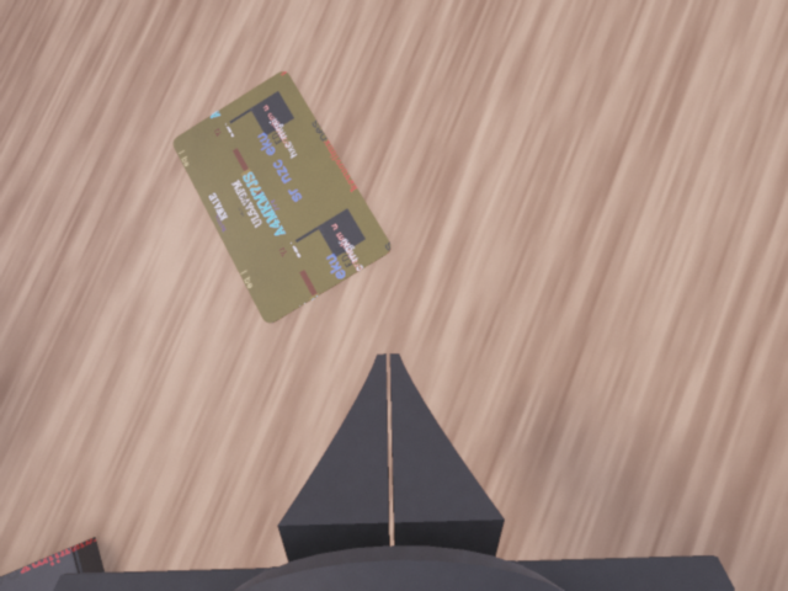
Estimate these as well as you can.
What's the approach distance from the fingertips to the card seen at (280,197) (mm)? 79 mm
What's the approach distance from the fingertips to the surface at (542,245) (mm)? 53 mm
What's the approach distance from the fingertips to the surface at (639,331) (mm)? 28 mm
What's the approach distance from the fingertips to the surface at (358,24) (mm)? 126 mm
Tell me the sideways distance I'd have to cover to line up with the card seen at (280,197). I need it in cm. 4.0 cm left
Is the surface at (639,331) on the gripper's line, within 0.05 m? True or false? False
